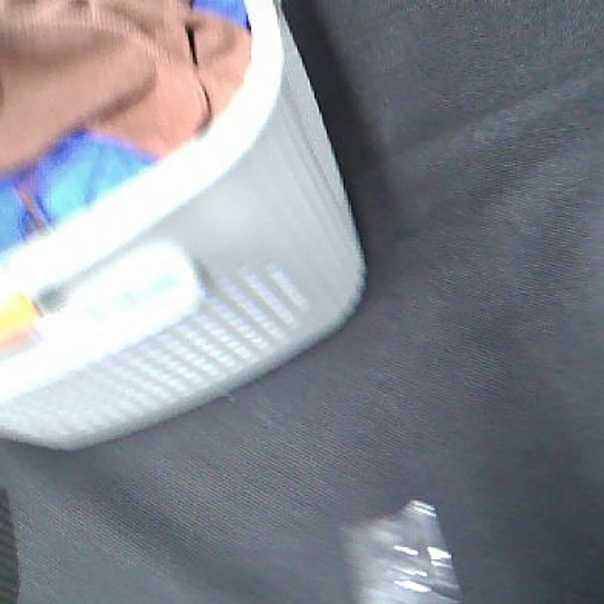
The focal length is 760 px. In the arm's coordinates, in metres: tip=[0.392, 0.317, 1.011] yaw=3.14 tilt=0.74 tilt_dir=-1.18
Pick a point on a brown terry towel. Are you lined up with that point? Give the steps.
Brown terry towel: at (56, 77)
Going straight down, the gripper lands at: (491, 570)
Error right in the image: about -0.219 m
Error up in the image: about 0.267 m
Image right, in the arm's axes = (cos(yaw), sin(yaw)) = (cos(3.14), sin(3.14)) = (-1.000, 0.002)
Image up, in the arm's axes = (-sin(yaw), cos(yaw)) = (-0.002, -1.000)
Move = error right * image right + error up * image up = -0.219 * (-1.000, 0.002) + 0.267 * (-0.002, -1.000) = (0.218, -0.267) m
Goal = tip + move = (0.392, 0.317) + (0.218, -0.267) = (0.610, 0.050) m
Length of the move = sqrt(0.218^2 + (-0.267)^2) = 0.345 m
Lined up (within 0.02 m)? 0.345 >= 0.02, so no
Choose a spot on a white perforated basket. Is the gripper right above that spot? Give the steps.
White perforated basket: at (275, 291)
Going straight down, the gripper lands at: (491, 570)
Error right in the image: about -0.083 m
Error up in the image: about 0.123 m
Image right, in the arm's axes = (cos(yaw), sin(yaw)) = (cos(3.14), sin(3.14)) = (-1.000, 0.002)
Image up, in the arm's axes = (-sin(yaw), cos(yaw)) = (-0.002, -1.000)
Move = error right * image right + error up * image up = -0.083 * (-1.000, 0.002) + 0.123 * (-0.002, -1.000) = (0.083, -0.123) m
Goal = tip + move = (0.392, 0.317) + (0.083, -0.123) = (0.475, 0.194) m
Length of the move = sqrt(0.083^2 + (-0.123)^2) = 0.148 m
Lined up (within 0.02 m)? 0.148 >= 0.02, so no
